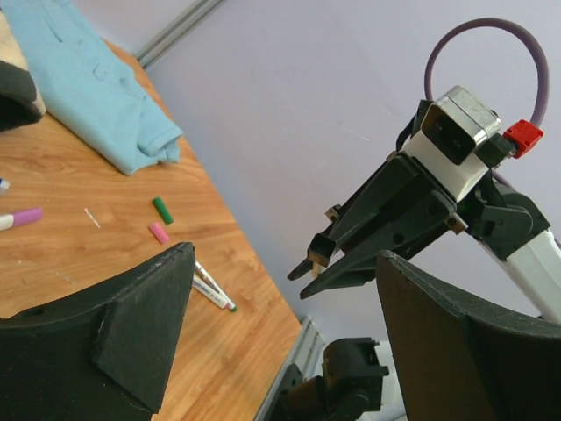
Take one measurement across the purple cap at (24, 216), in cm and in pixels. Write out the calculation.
True size ≈ 2.3 cm
Edge pixels: (14, 219), (42, 212)
Size in pixels = √((42 − 14)² + (219 − 212)²) = 29 px
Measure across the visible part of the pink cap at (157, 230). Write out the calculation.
True size ≈ 3.0 cm
Edge pixels: (152, 223), (166, 242)
Size in pixels = √((166 − 152)² + (242 − 223)²) = 24 px
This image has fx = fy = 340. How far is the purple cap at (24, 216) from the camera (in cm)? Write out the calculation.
Depth = focal length × true size / size in pixels = 340 × 2.3 / 29 = 27.0 cm
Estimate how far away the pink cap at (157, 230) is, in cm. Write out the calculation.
Depth = focal length × true size / size in pixels = 340 × 3.0 / 24 = 42.5 cm
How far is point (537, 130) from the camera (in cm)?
23.0
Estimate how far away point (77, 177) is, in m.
0.391
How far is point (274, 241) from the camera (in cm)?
77.6
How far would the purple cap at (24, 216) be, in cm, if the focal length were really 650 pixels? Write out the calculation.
Depth = focal length × true size / size in pixels = 650 × 2.3 / 29 = 51.6 cm
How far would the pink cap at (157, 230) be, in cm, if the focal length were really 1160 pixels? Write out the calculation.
Depth = focal length × true size / size in pixels = 1160 × 3.0 / 24 = 145.0 cm
